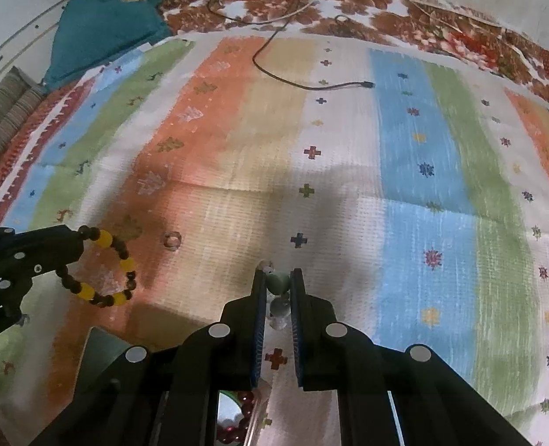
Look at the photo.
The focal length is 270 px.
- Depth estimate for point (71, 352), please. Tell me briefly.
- Point (71, 352) lies at roughly 20.1 centimetres from the camera.
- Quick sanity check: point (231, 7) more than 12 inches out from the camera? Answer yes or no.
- yes
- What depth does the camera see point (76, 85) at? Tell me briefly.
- From where the picture was taken, point (76, 85) is about 48.1 centimetres away.
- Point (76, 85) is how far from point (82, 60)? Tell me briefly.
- The estimated distance from point (76, 85) to point (82, 60) is 11.0 centimetres.
